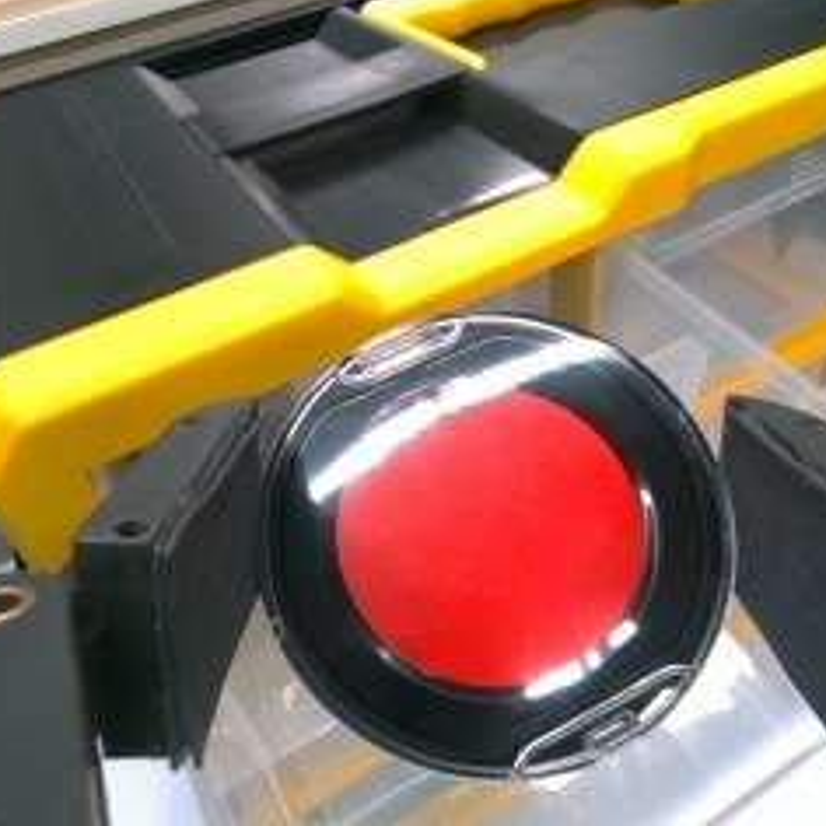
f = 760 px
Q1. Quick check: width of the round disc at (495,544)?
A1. 5.1 cm

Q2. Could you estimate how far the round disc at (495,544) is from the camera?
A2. 8.2 cm

